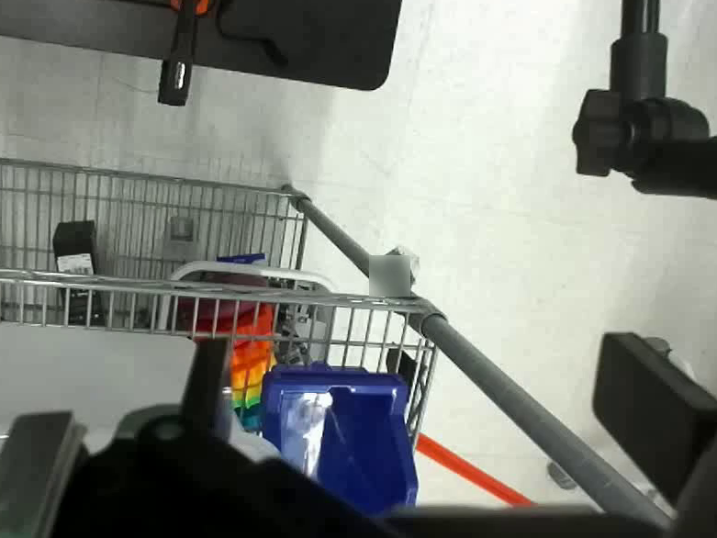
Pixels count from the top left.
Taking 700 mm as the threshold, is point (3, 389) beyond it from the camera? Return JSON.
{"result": false}

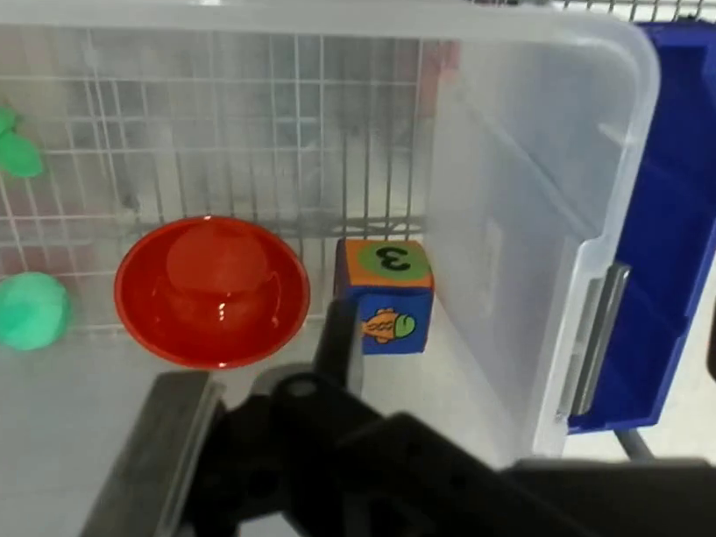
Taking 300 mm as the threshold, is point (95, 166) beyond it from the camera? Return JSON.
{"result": true}

